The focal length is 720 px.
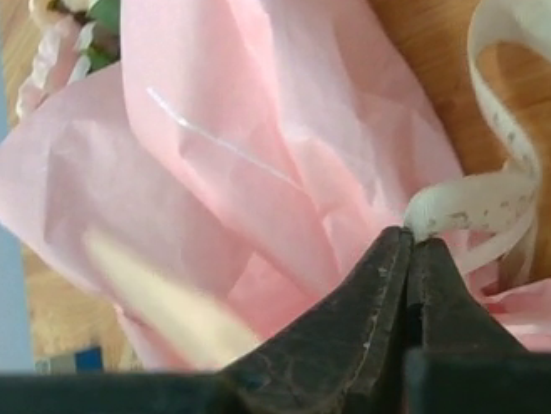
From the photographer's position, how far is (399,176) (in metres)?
0.20

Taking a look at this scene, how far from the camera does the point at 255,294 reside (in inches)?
10.67

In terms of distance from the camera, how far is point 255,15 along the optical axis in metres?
0.23

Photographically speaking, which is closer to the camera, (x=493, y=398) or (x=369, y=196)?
(x=493, y=398)

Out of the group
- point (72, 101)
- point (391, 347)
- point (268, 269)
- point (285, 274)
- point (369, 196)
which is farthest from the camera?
point (72, 101)

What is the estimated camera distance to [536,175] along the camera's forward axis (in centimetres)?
20.7

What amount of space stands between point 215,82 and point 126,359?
0.37 meters

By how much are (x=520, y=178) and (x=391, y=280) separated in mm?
102

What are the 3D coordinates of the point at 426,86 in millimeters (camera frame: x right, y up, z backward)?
(55, 44, -256)

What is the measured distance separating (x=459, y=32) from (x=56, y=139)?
172mm

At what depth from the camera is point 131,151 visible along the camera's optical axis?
303 mm

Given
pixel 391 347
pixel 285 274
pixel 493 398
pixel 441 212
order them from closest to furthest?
pixel 493 398 < pixel 391 347 < pixel 441 212 < pixel 285 274

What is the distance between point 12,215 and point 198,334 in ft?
0.34

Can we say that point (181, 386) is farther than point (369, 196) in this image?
No

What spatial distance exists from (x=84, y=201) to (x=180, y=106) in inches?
3.06

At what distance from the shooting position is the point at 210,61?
24.2cm

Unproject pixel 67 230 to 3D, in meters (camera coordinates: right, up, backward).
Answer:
(-0.078, -0.008, -0.305)

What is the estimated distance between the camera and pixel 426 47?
0.25m

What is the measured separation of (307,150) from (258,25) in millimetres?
44

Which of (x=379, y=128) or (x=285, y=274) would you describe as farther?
(x=285, y=274)

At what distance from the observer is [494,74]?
22.6 centimetres

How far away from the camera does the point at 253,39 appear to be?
0.753 feet

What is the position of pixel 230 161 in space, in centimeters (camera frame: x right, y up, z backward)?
(-1.3, 1.5, -24.4)
